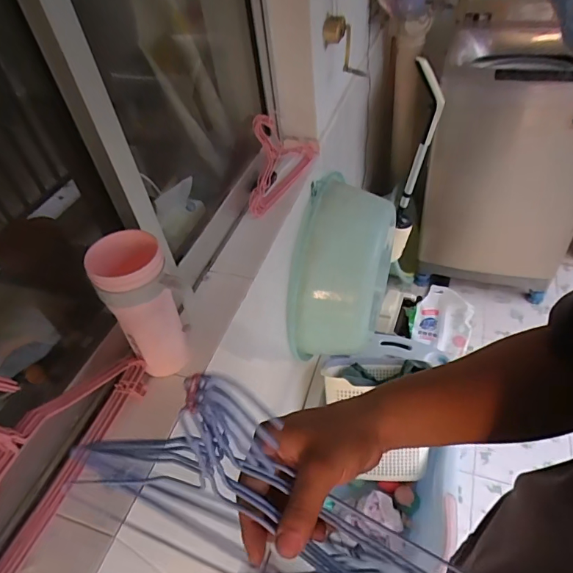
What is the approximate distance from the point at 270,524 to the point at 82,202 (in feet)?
1.937

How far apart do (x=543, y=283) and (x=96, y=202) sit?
1818 mm

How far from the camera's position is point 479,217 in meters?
1.863

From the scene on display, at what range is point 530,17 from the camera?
5.860 feet

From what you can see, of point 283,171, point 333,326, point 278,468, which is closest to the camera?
point 278,468

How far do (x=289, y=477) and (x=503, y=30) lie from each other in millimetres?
2070

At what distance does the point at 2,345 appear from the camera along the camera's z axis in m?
2.309

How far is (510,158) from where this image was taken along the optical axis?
1.583m

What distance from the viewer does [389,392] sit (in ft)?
1.229

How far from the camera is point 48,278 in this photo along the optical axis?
4.789 feet

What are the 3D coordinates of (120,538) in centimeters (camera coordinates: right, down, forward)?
(-16.0, 24.1, 42.8)

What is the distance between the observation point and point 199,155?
3.700 ft

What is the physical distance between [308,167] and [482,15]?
1193 millimetres

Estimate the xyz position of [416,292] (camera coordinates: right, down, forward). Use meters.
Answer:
(0.618, 0.026, 2.123)

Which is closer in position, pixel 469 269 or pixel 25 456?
pixel 25 456

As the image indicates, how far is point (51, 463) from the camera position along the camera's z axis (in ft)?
2.231

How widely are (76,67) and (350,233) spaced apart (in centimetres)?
93.7

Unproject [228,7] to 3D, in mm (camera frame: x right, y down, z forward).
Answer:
(-139, -673, 1076)

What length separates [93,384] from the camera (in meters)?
0.650

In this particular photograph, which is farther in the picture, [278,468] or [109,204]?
[109,204]

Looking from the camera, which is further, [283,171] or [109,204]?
[283,171]

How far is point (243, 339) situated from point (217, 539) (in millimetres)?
1019

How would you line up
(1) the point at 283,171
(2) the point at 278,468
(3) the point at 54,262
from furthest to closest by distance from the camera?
(3) the point at 54,262
(1) the point at 283,171
(2) the point at 278,468
